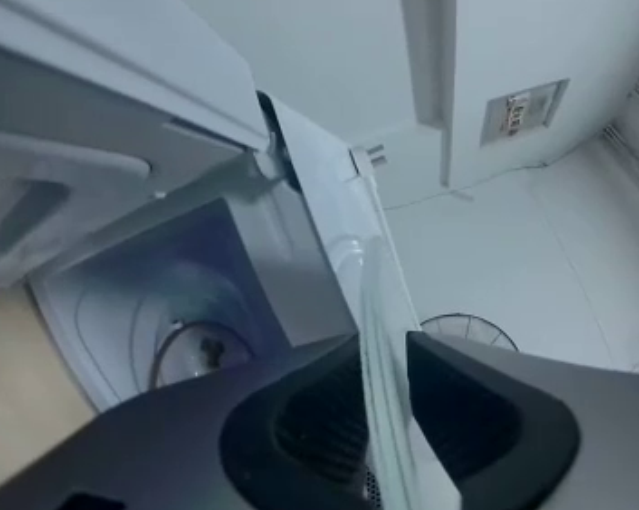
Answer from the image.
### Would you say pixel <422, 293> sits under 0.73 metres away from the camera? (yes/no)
no

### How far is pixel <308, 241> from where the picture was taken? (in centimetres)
12.1 centimetres

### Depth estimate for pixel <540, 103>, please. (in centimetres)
109.3 centimetres

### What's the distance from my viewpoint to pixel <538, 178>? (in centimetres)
161.0 centimetres

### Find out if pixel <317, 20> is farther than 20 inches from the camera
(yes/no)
yes

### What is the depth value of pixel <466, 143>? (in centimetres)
135.0 centimetres

